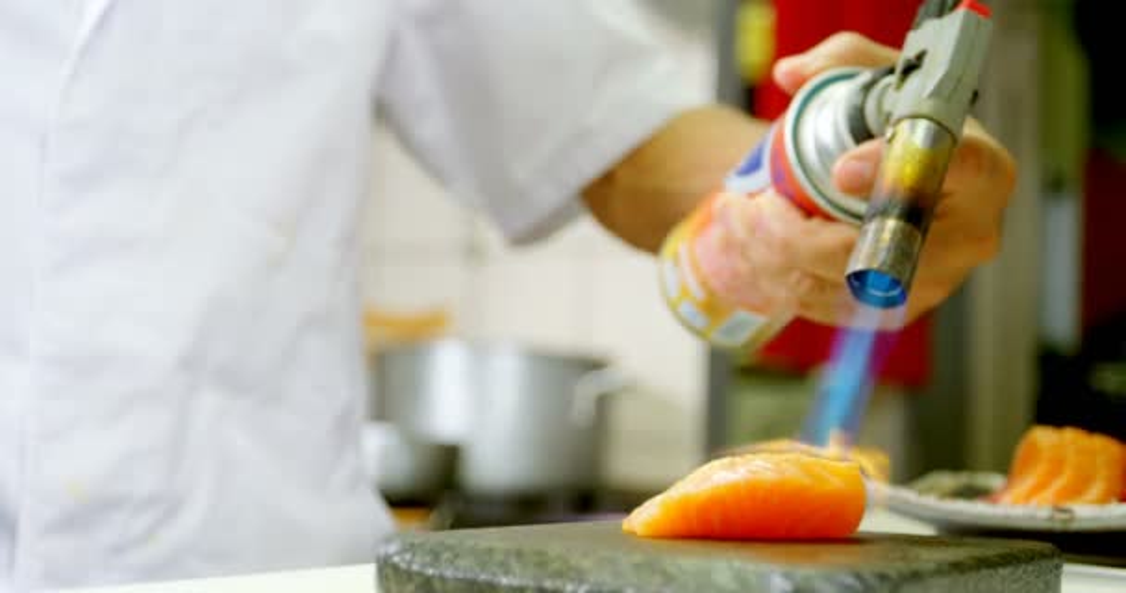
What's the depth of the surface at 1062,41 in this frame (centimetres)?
185.7 cm
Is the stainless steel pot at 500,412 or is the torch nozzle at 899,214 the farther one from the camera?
The stainless steel pot
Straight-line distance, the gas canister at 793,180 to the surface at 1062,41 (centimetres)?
101.2 cm
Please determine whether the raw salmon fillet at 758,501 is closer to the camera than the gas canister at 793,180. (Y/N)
Y
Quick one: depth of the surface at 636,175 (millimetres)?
1189 mm
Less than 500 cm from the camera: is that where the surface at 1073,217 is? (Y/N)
Y
